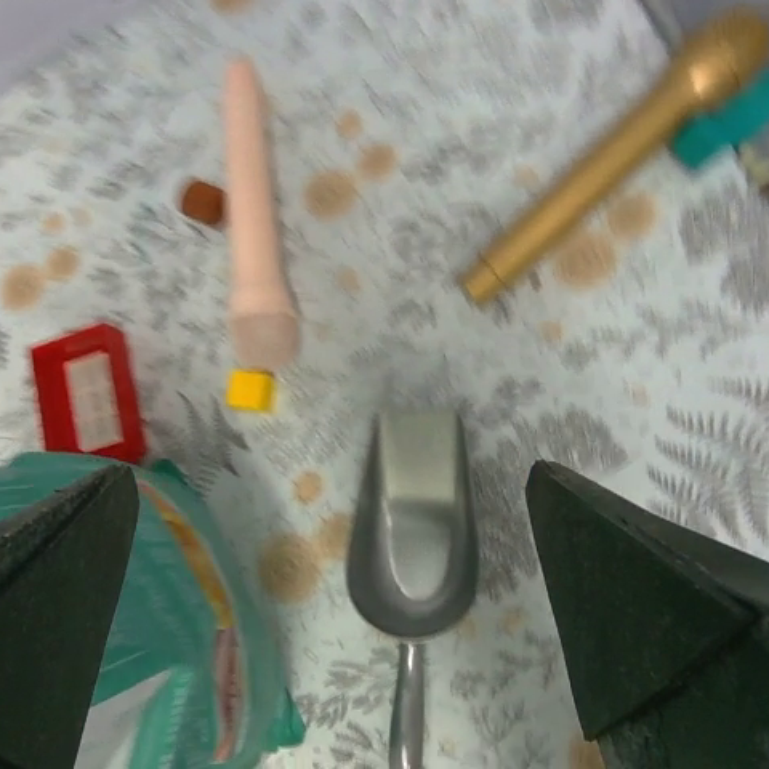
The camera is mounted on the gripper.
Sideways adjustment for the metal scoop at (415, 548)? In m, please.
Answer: 0.049 m to the right
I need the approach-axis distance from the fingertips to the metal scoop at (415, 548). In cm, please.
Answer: 11.4 cm
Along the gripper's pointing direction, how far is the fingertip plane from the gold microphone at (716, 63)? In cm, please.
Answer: 33.2 cm
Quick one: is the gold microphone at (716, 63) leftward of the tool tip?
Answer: No
